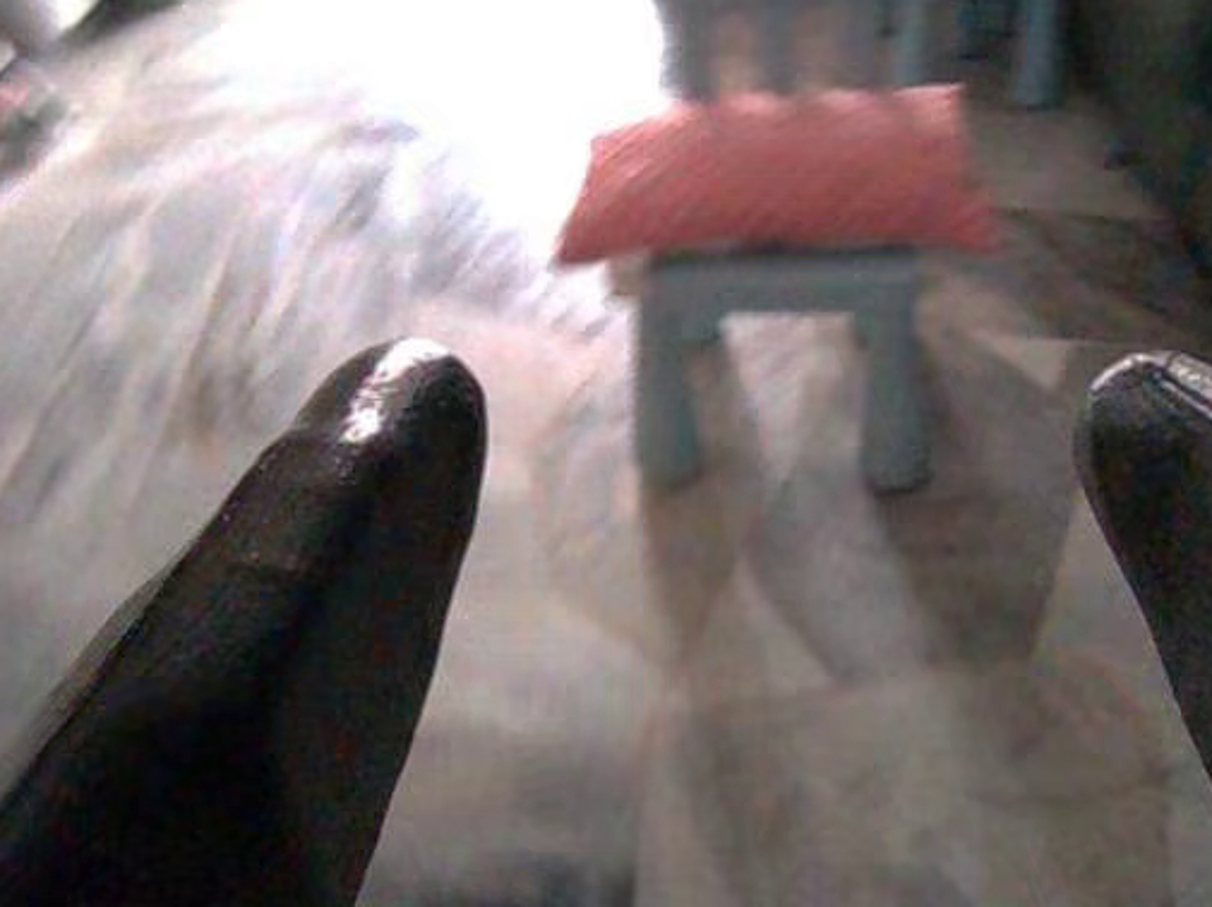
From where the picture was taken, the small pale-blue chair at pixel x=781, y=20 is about 111 cm away.
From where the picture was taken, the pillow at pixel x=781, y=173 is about 98 cm away.
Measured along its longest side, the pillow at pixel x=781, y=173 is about 39 cm.
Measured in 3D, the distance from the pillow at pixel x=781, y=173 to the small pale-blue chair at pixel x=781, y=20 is 24 cm.
